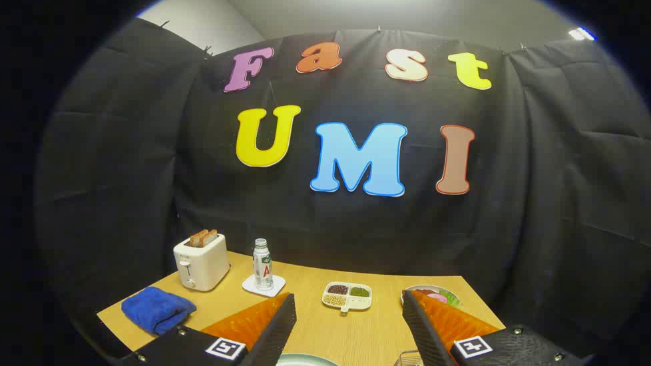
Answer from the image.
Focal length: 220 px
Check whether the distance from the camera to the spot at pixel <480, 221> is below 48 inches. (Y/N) Y.
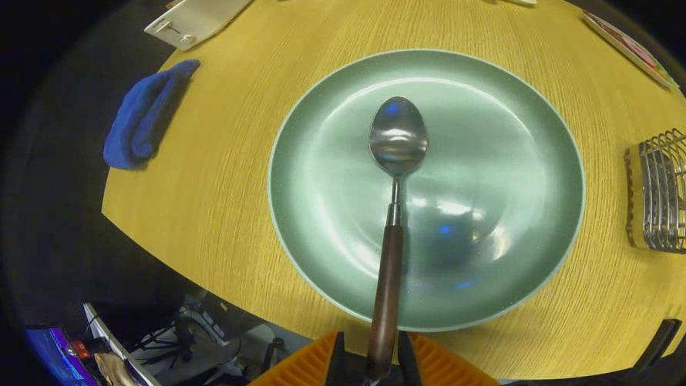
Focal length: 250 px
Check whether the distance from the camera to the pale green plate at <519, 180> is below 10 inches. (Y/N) Y.
